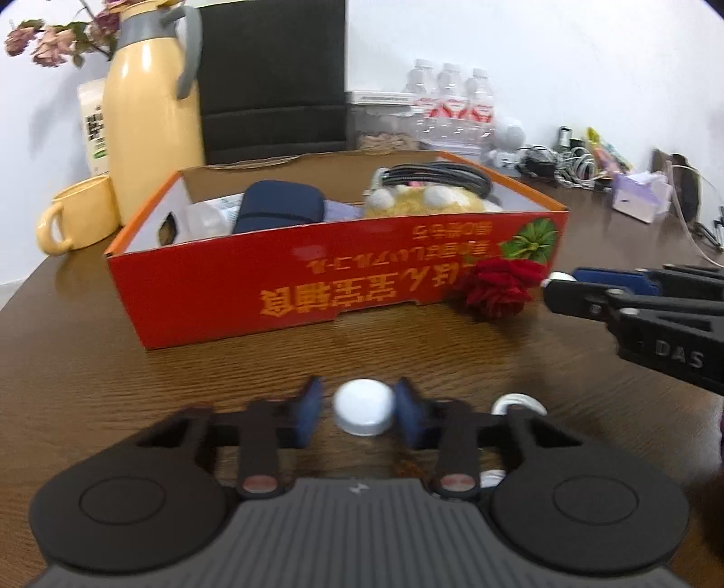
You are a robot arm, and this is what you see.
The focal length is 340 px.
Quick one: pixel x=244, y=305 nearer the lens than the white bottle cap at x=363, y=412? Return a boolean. false
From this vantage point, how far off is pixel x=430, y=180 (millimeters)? It's 225 mm away.
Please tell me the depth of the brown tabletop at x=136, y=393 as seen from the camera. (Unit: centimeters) Approximately 16.1 cm.
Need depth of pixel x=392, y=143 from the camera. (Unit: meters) Approximately 0.508 m.
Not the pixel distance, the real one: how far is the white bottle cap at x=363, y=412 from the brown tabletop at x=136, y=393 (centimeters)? 13.4 cm
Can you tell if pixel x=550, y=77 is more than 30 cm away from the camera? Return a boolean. true
